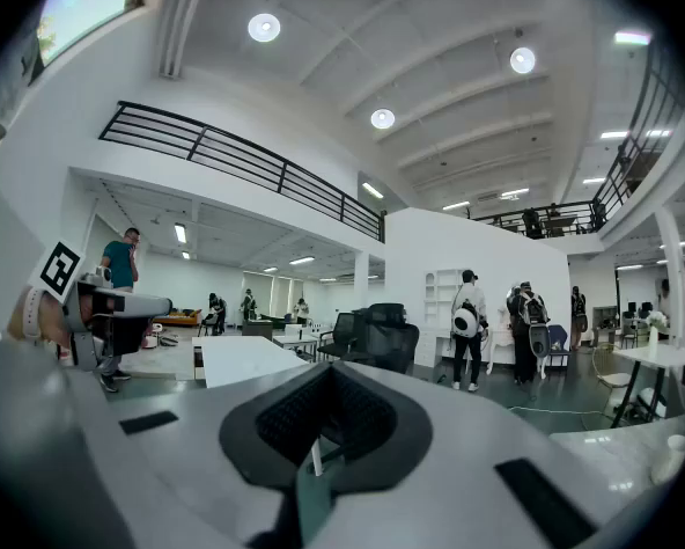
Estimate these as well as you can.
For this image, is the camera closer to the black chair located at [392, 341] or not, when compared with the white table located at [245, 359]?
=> No.
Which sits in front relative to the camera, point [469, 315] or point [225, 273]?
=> Pretty sure it's point [469, 315].
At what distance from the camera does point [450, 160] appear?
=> Around 4.96 meters.
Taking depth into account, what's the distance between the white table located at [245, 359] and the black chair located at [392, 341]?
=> I'd say 0.98 meters.
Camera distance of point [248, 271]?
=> Somewhere near 5.93 meters.
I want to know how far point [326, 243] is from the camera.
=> Maybe 4.19 meters.
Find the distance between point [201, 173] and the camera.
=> Looks like 1.72 meters.
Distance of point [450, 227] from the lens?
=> Looks like 3.41 meters.
